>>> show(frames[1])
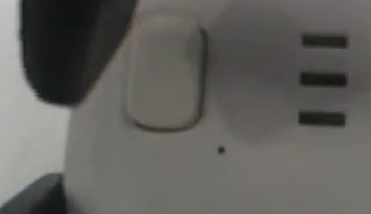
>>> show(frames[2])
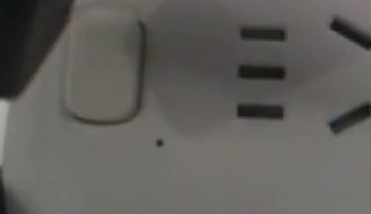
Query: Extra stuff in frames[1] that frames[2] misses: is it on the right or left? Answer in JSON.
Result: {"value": "left"}
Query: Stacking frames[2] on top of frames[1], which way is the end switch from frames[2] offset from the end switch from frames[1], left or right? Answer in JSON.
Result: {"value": "left"}
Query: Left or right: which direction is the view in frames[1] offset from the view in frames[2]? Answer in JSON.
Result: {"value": "left"}
